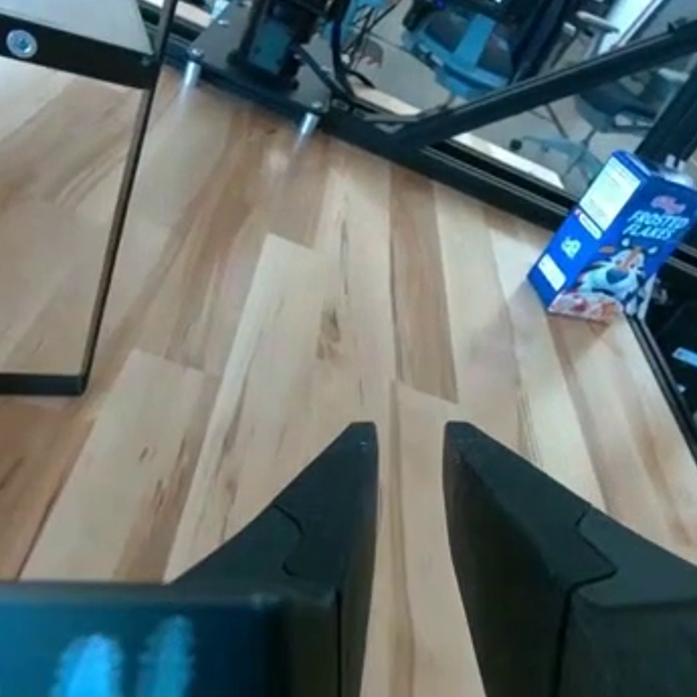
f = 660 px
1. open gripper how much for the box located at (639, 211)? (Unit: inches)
Around 3.2 inches.
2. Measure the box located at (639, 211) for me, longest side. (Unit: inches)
Around 5.0 inches.
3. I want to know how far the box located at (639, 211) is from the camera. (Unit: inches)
Around 18.1 inches.
